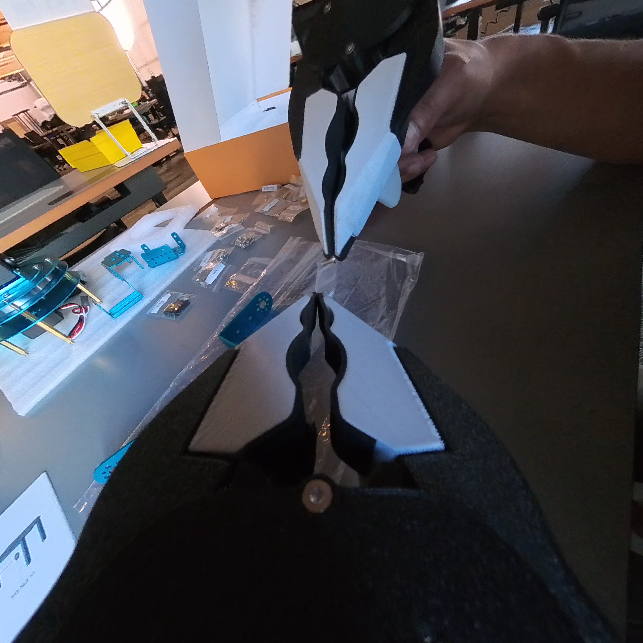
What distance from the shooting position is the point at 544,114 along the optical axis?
0.752ft

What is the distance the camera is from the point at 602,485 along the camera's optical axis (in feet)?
0.41

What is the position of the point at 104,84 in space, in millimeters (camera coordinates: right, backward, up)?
(-774, -964, 846)

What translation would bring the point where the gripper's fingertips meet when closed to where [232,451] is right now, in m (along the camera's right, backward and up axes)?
(-0.021, 0.089, -0.045)

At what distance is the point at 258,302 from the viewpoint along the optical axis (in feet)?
0.84

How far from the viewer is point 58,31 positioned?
82.5cm

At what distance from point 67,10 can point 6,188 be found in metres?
0.99

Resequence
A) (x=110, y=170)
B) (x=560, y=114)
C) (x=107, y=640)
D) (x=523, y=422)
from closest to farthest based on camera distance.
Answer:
(x=107, y=640), (x=523, y=422), (x=560, y=114), (x=110, y=170)

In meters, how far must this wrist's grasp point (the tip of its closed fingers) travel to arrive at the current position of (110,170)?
1.37

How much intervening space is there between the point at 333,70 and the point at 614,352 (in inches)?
9.24

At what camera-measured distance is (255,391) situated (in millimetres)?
78

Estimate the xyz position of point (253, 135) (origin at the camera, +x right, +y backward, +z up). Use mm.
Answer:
(-108, -425, 292)

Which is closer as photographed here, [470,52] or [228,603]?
[228,603]

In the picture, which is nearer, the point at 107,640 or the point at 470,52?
the point at 107,640

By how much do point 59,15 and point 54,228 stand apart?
25.78 inches

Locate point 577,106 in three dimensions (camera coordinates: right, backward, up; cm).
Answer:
(21.1, -22.2, 17.7)

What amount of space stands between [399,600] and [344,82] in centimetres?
22.3

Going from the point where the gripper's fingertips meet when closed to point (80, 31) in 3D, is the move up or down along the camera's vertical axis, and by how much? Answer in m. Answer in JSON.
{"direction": "up", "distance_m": 0.917}

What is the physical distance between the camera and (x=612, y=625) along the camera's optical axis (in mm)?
101

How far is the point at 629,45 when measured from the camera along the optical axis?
0.21 meters

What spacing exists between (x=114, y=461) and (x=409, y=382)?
0.21 meters

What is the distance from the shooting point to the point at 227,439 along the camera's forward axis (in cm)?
6.5

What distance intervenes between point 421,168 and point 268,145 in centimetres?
31.2

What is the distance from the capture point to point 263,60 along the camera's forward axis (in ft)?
1.98

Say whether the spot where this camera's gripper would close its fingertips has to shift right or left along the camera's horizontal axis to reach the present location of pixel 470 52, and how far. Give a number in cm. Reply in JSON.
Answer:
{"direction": "right", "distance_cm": 10.7}

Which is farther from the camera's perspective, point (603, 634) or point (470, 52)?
point (470, 52)

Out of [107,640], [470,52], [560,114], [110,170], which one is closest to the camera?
[107,640]
